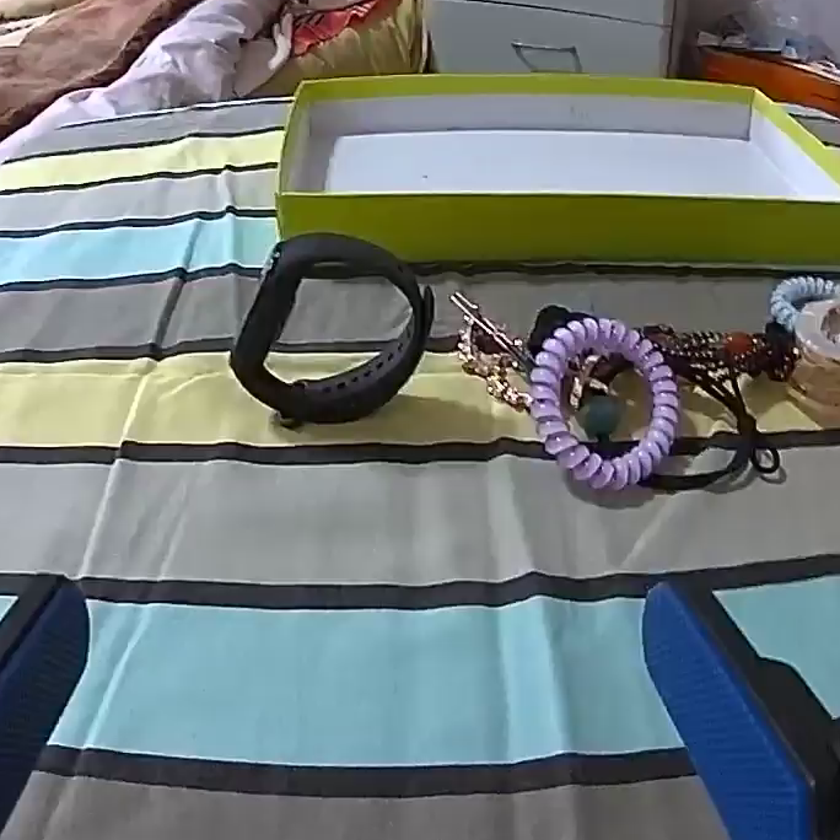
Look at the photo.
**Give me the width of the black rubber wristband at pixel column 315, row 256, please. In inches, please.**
2.1

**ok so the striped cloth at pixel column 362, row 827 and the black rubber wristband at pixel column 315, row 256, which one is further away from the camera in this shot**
black rubber wristband

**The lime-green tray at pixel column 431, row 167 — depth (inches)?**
15.0

